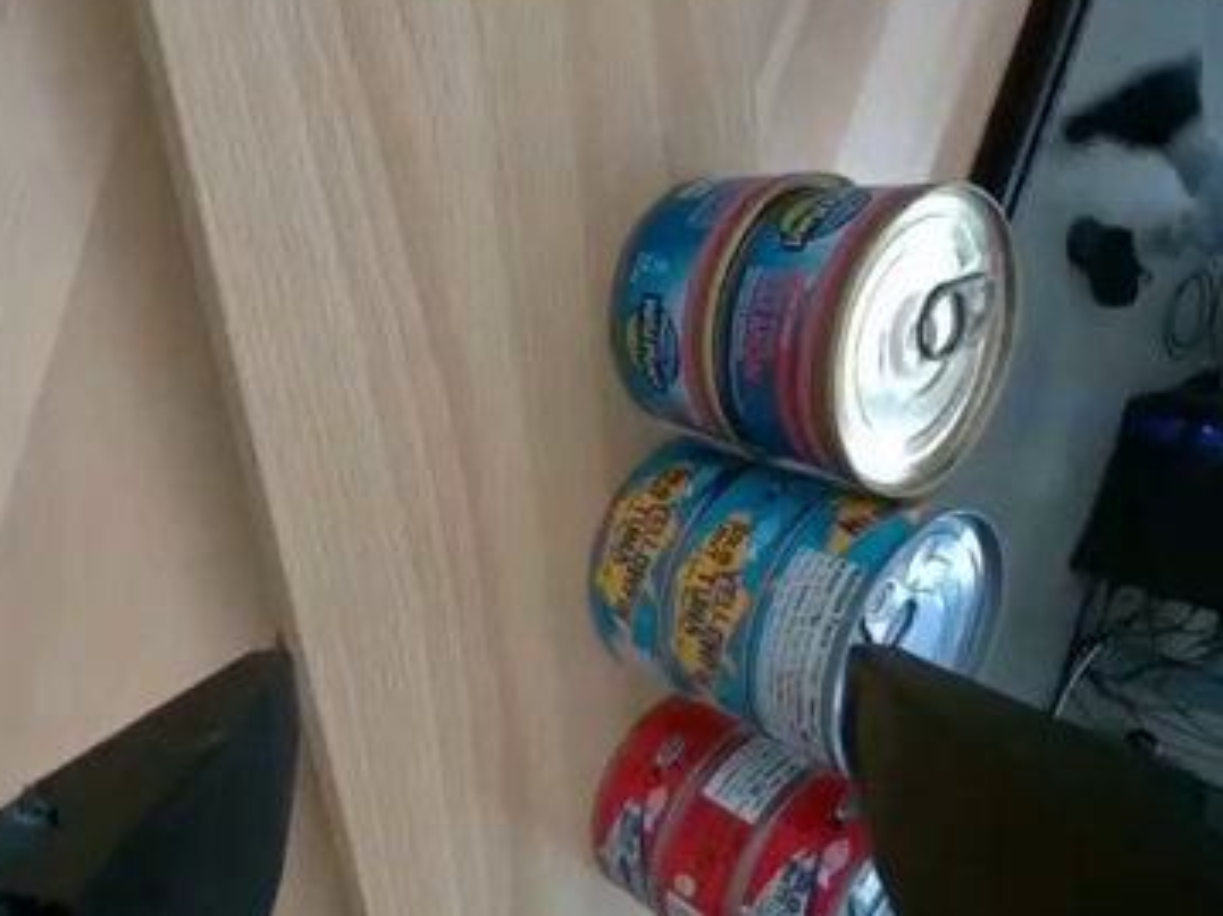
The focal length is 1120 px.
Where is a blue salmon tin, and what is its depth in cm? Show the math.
Pixel: (666, 294)
Edge pixels: (660, 418), (712, 178)
Size in pixels = √((712 − 660)² + (418 − 178)²) = 246 px
Real size ≈ 7.3 cm
Depth = focal length × real size / size in pixels = 1120 × 7.3 / 246 = 33.2 cm
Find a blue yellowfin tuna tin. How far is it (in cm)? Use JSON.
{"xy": [819, 573], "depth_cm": 30.6}
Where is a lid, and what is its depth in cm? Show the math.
Pixel: (931, 294)
Edge pixels: (885, 493), (961, 189)
Size in pixels = √((961 − 885)² + (493 − 189)²) = 313 px
Real size ≈ 8.4 cm
Depth = focal length × real size / size in pixels = 1120 × 8.4 / 313 = 30.1 cm
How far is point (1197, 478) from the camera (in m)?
2.557
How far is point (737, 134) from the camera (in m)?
0.359
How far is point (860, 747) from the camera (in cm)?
10.4
